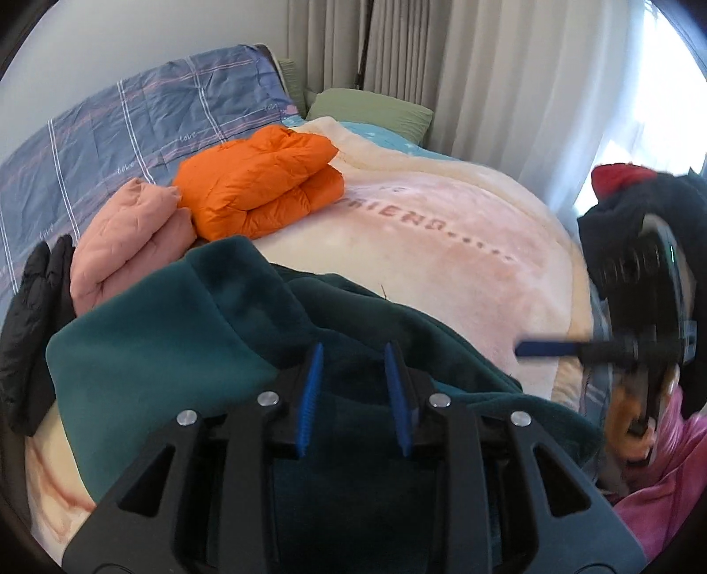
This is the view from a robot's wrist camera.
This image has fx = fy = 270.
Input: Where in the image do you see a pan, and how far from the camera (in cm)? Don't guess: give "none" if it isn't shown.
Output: none
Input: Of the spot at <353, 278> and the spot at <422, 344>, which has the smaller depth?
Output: spot at <422, 344>
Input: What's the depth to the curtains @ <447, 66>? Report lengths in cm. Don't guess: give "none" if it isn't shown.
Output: 77
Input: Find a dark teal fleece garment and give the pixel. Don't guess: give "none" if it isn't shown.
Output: <186, 336>
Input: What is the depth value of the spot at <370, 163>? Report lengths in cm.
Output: 66
